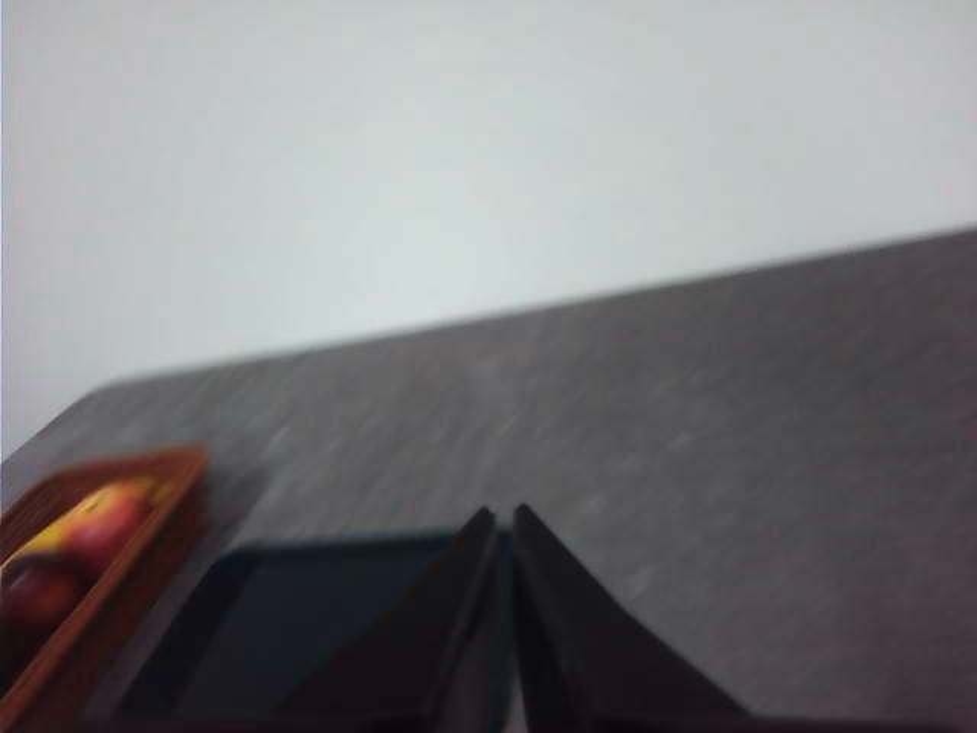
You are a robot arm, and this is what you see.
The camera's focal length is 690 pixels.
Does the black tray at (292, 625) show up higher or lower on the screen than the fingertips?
lower
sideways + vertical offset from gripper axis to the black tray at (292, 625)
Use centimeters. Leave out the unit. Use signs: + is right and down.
[-14.3, 26.5]
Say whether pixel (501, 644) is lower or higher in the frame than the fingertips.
lower
